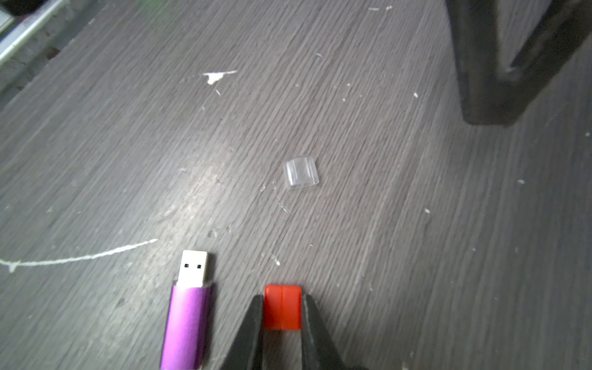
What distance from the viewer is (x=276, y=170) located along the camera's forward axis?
0.384 feet

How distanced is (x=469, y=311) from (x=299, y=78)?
0.484ft

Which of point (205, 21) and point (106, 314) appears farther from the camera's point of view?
point (205, 21)

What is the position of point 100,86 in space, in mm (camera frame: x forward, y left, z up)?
(132, 118, 59)

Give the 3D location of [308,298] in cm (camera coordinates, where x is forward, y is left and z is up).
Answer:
(9.1, -1.0, -4.6)

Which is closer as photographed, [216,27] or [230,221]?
[230,221]

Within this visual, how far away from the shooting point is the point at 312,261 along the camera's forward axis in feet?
0.341

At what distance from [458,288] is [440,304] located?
1.2 cm

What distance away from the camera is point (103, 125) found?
125 millimetres

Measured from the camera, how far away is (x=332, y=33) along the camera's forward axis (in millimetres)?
143

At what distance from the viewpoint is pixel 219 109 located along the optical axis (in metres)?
0.127

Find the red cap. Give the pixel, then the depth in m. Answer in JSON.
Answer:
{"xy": [282, 312], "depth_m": 0.091}

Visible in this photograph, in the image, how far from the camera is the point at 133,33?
0.143 m

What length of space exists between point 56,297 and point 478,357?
0.655ft

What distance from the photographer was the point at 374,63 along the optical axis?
136 millimetres

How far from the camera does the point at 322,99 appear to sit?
129mm

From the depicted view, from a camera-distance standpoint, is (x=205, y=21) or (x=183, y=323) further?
(x=205, y=21)

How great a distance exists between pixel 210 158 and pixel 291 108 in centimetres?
5.6
